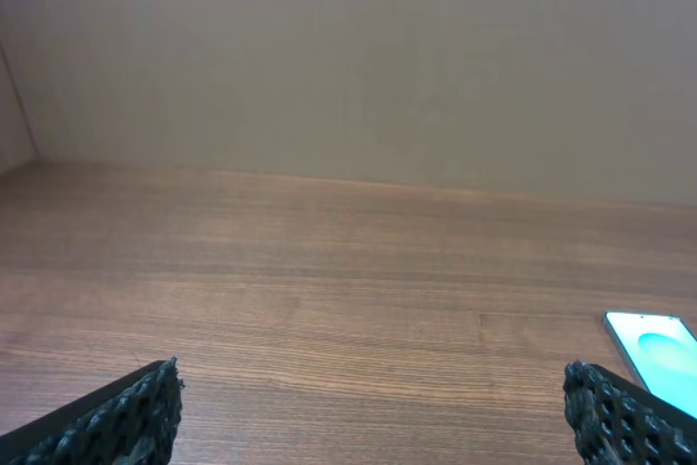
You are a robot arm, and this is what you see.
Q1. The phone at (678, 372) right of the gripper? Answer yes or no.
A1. Yes.

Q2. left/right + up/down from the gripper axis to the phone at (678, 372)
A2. Right 0.233 m, down 0.168 m.

